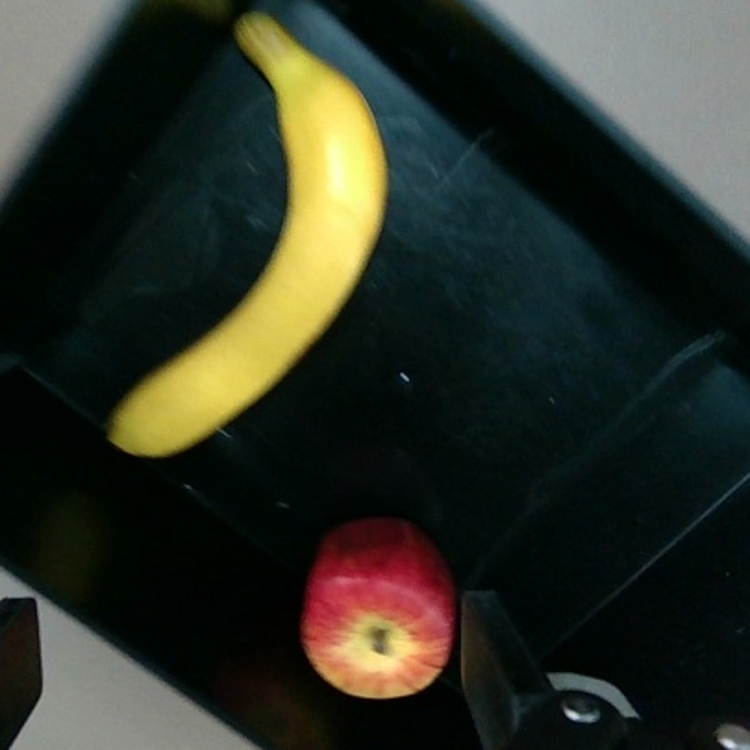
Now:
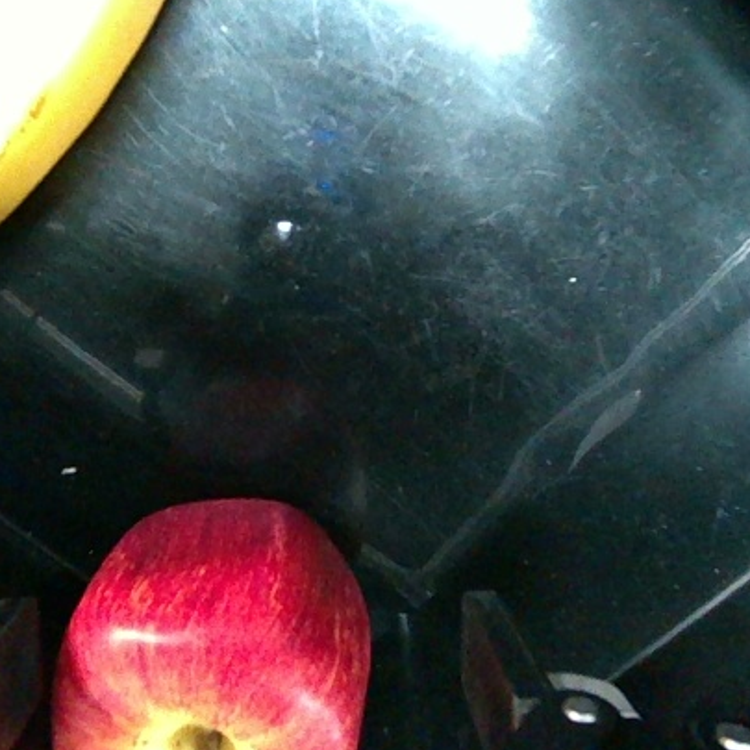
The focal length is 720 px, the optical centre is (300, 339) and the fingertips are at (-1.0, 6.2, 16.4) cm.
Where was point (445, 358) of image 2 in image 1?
[487, 441]
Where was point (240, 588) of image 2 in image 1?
[396, 558]
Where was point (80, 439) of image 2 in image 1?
[289, 488]
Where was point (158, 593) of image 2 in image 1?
[357, 561]
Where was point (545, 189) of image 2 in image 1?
[535, 356]
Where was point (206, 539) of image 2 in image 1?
[373, 537]
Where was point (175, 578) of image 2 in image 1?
[364, 554]
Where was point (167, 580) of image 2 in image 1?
[361, 555]
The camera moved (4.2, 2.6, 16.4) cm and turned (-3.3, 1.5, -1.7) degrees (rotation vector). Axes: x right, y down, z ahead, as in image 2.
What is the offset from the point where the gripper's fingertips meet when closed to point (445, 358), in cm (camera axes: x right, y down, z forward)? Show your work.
In image 1: (487, 441)
Lens distortion: small
Without the rotation = (487, 441) rotated by (3.3, -1.5, 1.7) degrees = (463, 404)
Parallax in y = 404 − 358 = 46 px
Pixels from centre = 404 − 339 = 65 px
Depth = (focal length × move down − pixels from centre × move ahead) / parallax = (720 × 2.6 − 65 × 16.4) / 46 = (1872 − 1066) / 46 = 806 / 46 = 17.5 cm
Right of the camera = (x − centre x) × depth / focal length = (445 − 300) × 17.5 / 720 = 3.5 cm
Down from the camera = (y − centre y) × depth / focal length = (358 − 339) × 17.5 / 720 = 0.5 cm
From the fingertips = (right, down, depth) − fingertips = (3.5, 0.5, 17.5) − (-1.0, 6.2, 16.4) = (4.5, -5.7, 1.1) cm
Between the fingers? no
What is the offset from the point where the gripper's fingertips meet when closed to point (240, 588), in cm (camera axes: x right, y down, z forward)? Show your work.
In image 1: (396, 558)
Lens distortion: small
Without the rotation = (396, 558) rotated by (3.3, -1.5, 1.7) degrees = (370, 515)
Parallax in x = 370 − 240 = 130 px
Pixels from centre = 370 − 300 = 70 px
Depth = (focal length × move right − pixels from centre × move ahead) / parallax = (720 × 4.2 − 70 × 16.4) / 130 = (3024 − 1148) / 130 = 1876 / 130 = 14.4 cm
Right of the camera = (x − centre x) × depth / focal length = (240 − 300) × 14.4 / 720 = -1.2 cm
Down from the camera = (y − centre y) × depth / focal length = (588 − 339) × 14.4 / 720 = 5.0 cm
From the fingertips = (right, down, depth) − fingertips = (-1.2, 5.0, 14.4) − (-1.0, 6.2, 16.4) = (-0.2, -1.2, -2.0) cm
Between the fingers? maybe
